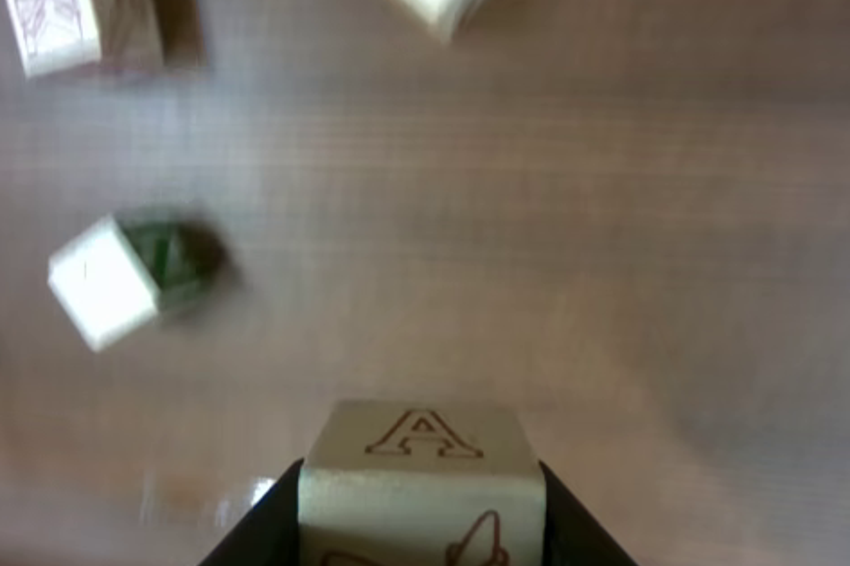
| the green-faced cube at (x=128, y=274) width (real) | 4 centimetres |
